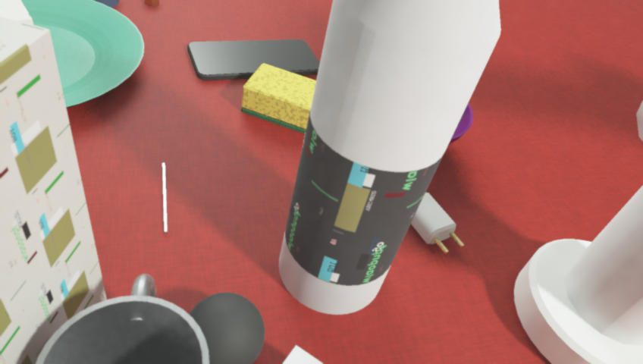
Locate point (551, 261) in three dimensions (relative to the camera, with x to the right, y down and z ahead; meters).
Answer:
(0.196, 0.067, 0.420)

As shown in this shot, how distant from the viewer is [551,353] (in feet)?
1.25

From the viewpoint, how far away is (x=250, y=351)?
1.019 feet

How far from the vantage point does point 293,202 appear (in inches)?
13.69

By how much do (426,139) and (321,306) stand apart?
0.567ft

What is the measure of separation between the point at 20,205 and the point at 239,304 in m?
0.15

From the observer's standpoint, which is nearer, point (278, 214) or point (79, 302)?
point (79, 302)

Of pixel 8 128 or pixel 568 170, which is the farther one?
pixel 568 170

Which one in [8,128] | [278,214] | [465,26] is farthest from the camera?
[278,214]

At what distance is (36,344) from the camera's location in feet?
0.81

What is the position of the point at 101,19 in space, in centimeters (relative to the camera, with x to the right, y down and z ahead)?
(-26.6, -19.7, 59.8)

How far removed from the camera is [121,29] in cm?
58.7

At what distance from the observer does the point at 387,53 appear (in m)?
0.23

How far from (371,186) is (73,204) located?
158 mm

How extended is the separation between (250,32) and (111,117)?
250 millimetres

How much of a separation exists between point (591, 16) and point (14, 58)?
104.9 centimetres

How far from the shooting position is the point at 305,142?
12.26 inches

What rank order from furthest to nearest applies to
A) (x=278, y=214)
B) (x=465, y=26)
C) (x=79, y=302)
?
(x=278, y=214), (x=79, y=302), (x=465, y=26)

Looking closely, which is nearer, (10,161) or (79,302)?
(10,161)

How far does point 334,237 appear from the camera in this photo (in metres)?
0.32

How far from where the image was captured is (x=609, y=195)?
1.838 feet

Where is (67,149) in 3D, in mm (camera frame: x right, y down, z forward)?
(-117, -15, 226)

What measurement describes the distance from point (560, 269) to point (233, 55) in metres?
0.43
